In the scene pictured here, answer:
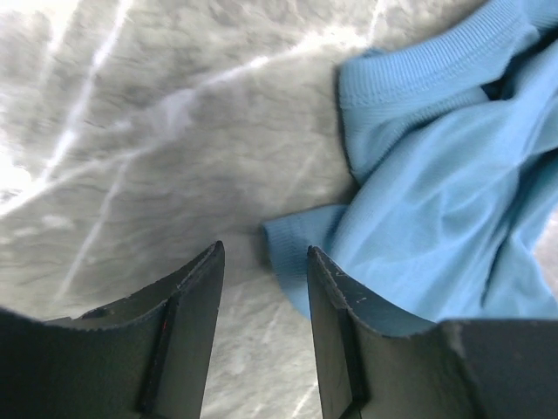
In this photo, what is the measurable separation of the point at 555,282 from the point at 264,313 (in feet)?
1.33

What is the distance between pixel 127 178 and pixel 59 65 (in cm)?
4.0

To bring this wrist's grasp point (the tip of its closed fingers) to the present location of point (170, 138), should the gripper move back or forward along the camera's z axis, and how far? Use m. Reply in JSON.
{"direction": "back", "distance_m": 0.025}

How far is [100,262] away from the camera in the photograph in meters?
0.13

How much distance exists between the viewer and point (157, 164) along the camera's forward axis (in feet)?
0.41

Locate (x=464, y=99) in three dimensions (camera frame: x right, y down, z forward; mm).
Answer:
(89, -54, 161)

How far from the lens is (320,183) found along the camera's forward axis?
0.17 meters

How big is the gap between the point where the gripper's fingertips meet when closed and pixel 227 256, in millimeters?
18

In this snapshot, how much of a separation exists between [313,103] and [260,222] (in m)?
0.06

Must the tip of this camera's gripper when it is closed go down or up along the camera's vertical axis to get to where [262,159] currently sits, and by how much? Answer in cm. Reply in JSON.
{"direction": "up", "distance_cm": 4.0}

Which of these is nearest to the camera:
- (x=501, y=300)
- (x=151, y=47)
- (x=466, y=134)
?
(x=151, y=47)

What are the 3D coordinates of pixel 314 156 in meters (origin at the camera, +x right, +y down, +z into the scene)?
(0.017, -0.026, 0.159)

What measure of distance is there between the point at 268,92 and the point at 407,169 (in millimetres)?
80

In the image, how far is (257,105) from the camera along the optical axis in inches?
5.37

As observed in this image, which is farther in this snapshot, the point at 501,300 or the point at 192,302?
the point at 501,300

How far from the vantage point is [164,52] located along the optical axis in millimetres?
113

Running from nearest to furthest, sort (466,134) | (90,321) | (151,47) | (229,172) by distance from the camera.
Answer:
(90,321), (151,47), (229,172), (466,134)

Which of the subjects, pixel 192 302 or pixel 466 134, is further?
pixel 466 134

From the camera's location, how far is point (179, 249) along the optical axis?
0.14m

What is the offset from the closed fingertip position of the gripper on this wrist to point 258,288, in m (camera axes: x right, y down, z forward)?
(-0.004, 0.021, 0.023)

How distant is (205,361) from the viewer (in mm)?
118

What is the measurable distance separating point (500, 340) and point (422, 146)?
14.8cm

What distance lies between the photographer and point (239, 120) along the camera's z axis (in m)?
0.14

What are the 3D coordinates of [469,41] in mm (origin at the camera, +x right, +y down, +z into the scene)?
(82, -72, 143)

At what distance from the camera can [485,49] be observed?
0.14 metres

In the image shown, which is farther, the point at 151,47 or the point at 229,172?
the point at 229,172

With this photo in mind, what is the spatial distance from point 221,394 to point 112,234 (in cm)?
11.6
